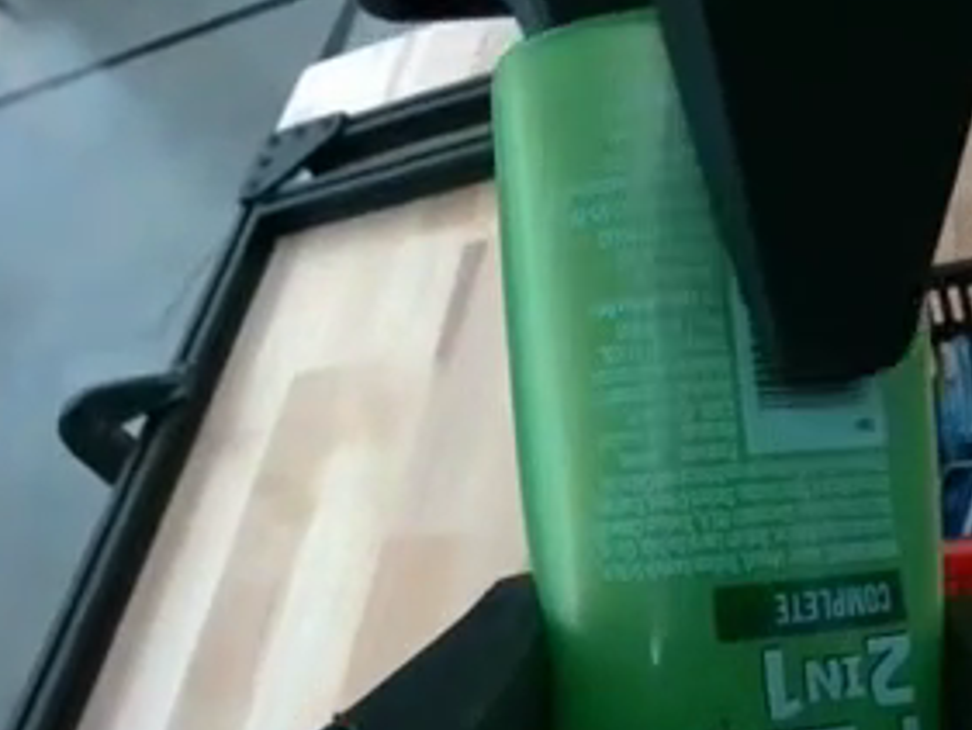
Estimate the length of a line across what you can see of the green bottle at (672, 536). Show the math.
Real span ≈ 3.5 cm
Edge pixels: (529, 546), (936, 519)
Span in the image = √((936 − 529)² + (546 − 519)²) = 408 px
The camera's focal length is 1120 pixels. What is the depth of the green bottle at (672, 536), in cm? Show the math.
Depth = focal length × real span / span in the image = 1120 × 3.5 / 408 = 9.6 cm
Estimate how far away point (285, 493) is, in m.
0.53
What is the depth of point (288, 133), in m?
0.70
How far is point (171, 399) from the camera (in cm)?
58.1
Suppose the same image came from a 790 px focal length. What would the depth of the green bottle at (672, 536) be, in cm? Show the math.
Depth = focal length × real span / span in the image = 790 × 3.5 / 408 = 6.8 cm
